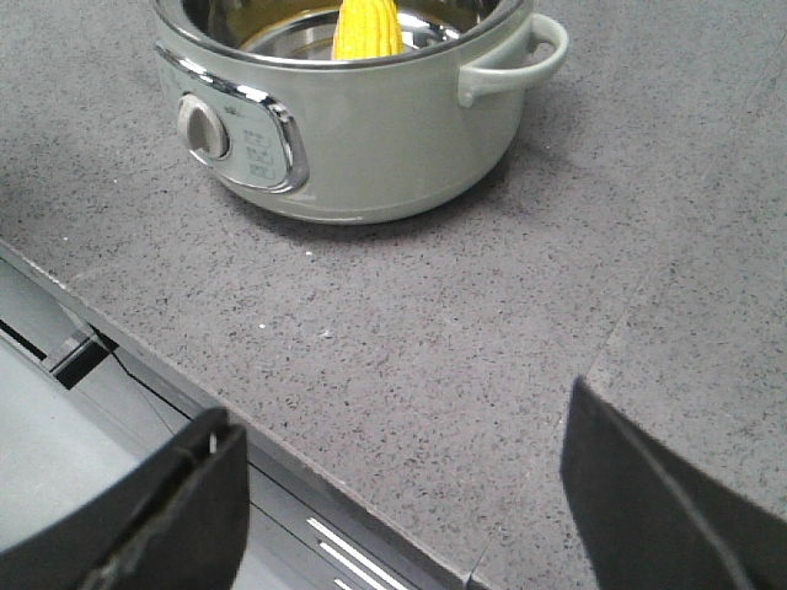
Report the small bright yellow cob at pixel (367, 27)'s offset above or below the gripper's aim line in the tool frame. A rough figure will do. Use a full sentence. The TCP, moving up or down in the end effector's frame to center on the small bright yellow cob at pixel (367, 27), needs to go 9 centimeters up.
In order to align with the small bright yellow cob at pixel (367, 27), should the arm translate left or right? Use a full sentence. Measured against the claw, the small bright yellow cob at pixel (367, 27) lies left.
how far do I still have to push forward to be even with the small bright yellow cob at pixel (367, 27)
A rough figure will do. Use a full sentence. The approach-axis offset between the TCP and the small bright yellow cob at pixel (367, 27) is 35 centimeters.
